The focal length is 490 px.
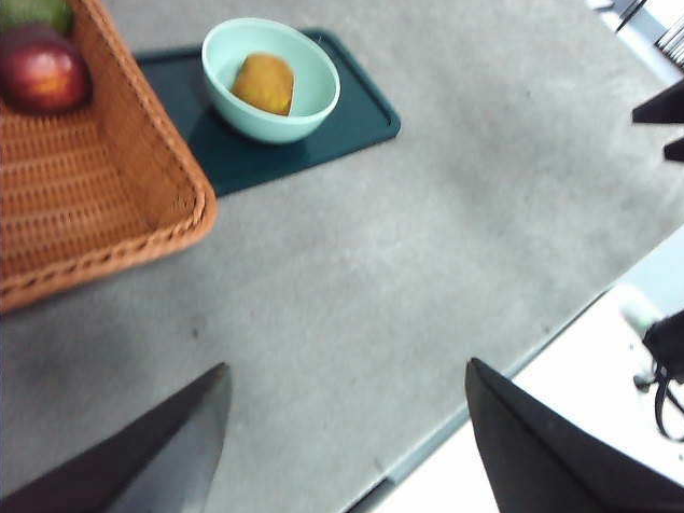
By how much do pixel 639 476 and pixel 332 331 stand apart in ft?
1.05

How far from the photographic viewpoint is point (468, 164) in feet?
1.81

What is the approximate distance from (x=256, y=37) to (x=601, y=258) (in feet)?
1.43

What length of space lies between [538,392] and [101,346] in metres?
0.35

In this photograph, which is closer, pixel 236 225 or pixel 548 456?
pixel 548 456

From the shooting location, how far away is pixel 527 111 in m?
0.65

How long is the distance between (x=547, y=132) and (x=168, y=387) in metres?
0.56

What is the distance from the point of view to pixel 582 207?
0.58 m

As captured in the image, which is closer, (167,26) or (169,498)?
(169,498)

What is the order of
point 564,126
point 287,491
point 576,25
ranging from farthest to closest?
point 576,25 → point 564,126 → point 287,491

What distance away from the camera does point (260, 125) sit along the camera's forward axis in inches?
16.28

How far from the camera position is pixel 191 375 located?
33.4cm

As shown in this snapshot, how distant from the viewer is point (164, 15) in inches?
19.76

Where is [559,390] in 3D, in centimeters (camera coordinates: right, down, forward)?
(19.3, 11.9, 43.4)

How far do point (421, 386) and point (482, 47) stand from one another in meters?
0.52

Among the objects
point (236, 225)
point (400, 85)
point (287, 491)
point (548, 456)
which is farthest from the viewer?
point (400, 85)

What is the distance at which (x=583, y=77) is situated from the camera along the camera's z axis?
75.4cm

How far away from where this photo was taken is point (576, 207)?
58.1cm

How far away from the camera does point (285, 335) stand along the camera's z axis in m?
0.37

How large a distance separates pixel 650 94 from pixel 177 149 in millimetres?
804

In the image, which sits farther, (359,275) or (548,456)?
(359,275)

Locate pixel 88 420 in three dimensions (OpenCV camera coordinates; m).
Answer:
(-0.153, 0.100, 0.300)

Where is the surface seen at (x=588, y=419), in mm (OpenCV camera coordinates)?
(217, 144, 429)
